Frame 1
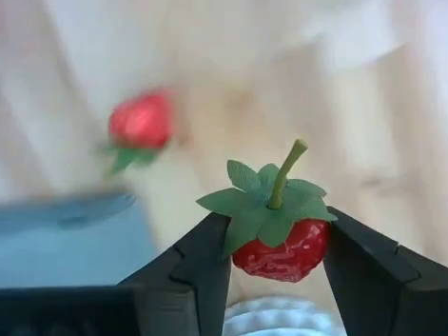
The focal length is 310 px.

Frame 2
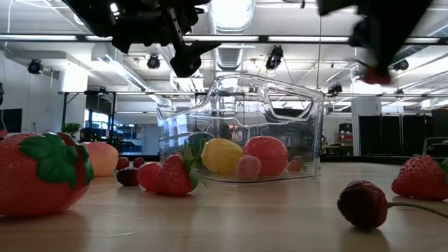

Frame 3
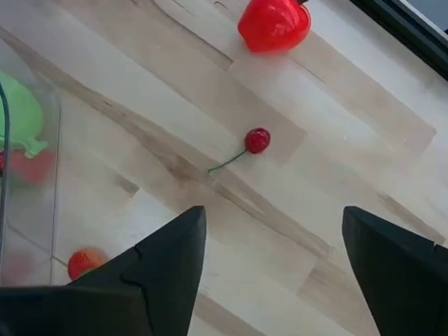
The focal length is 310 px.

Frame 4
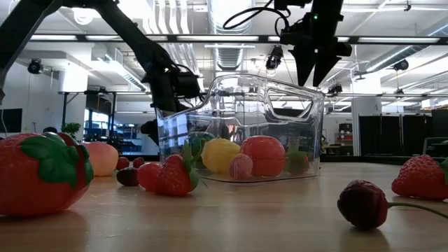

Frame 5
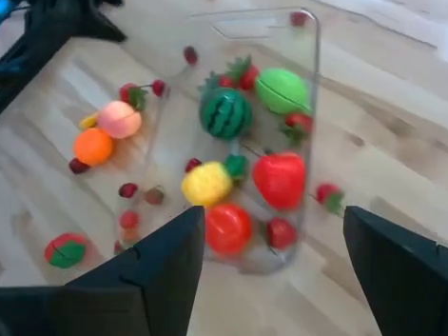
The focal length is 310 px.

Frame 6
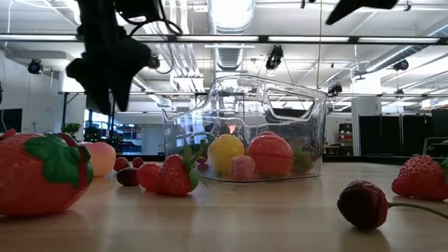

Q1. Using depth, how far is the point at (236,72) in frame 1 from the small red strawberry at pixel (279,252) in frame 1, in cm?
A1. 11.9

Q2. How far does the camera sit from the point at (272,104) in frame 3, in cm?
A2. 29.2

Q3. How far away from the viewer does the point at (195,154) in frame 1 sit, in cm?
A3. 18.6

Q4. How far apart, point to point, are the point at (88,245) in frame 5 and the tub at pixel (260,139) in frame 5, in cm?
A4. 26.3

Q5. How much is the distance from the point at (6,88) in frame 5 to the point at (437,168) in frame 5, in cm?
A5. 66.9

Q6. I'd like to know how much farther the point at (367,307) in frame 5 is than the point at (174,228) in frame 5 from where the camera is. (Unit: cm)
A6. 20.2

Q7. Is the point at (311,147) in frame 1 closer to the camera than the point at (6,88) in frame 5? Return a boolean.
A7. true

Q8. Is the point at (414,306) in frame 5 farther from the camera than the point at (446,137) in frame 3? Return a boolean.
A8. false

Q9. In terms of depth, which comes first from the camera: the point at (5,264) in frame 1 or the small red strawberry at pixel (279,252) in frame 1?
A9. small red strawberry at pixel (279,252) in frame 1

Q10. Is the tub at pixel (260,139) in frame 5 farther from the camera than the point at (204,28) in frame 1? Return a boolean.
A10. true

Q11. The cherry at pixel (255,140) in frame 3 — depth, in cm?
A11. 27.3

